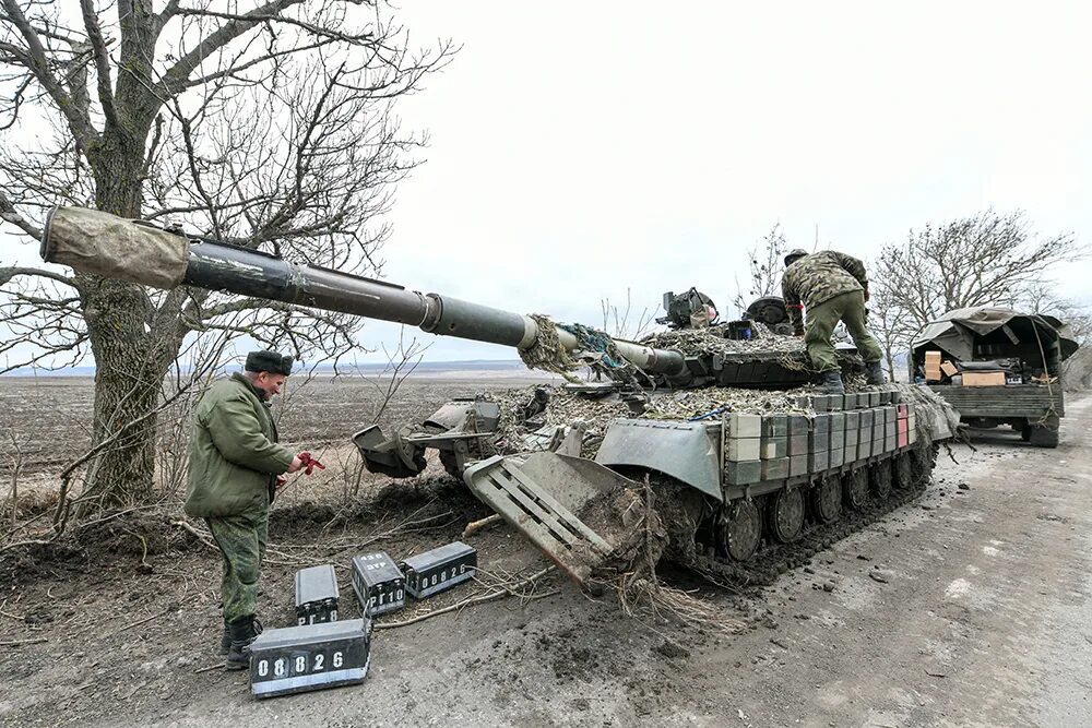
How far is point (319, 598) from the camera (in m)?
3.877
